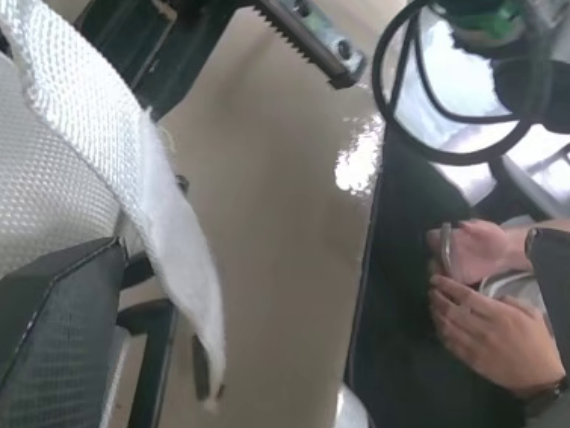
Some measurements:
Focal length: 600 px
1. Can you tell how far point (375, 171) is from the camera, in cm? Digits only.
31.1
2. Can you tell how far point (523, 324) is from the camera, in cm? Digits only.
61.1
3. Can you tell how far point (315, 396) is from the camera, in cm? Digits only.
20.0
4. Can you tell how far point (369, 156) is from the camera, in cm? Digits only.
31.5
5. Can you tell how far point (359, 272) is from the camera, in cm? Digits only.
25.7
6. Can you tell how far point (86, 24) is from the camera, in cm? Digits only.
15.2
